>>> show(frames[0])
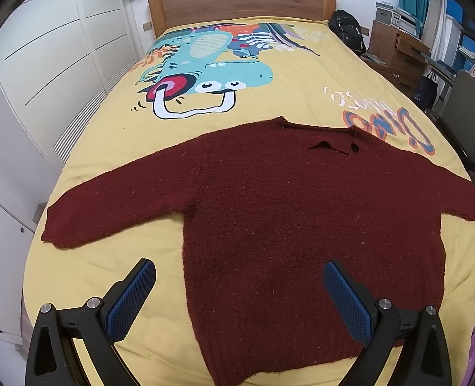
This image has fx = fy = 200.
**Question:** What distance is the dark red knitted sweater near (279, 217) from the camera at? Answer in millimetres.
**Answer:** About 292 mm.

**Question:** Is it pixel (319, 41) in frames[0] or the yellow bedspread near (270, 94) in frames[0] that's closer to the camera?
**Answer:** The yellow bedspread near (270, 94) in frames[0].

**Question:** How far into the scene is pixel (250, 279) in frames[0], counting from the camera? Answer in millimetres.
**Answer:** About 245 mm.

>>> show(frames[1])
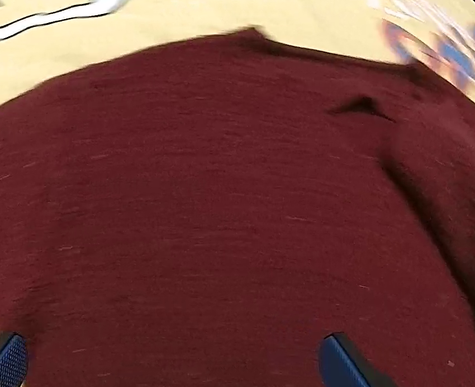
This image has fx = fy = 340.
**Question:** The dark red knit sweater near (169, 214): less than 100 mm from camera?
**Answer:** No.

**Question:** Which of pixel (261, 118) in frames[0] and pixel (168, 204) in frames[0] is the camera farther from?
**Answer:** Pixel (261, 118) in frames[0].

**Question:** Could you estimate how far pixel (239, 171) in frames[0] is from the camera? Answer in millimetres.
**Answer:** About 341 mm.

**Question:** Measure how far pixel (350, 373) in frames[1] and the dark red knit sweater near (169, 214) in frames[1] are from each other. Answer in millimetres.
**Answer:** About 138 mm.

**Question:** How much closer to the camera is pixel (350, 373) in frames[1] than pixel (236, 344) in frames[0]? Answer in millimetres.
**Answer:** 109 mm.

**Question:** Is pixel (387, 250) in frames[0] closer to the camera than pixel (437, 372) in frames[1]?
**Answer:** No.

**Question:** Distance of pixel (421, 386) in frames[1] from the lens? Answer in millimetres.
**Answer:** About 181 mm.

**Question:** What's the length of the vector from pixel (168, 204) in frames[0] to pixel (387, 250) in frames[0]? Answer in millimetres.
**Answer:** About 367 mm.

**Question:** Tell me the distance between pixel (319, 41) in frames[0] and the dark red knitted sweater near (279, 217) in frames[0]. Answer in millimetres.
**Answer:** About 1286 mm.

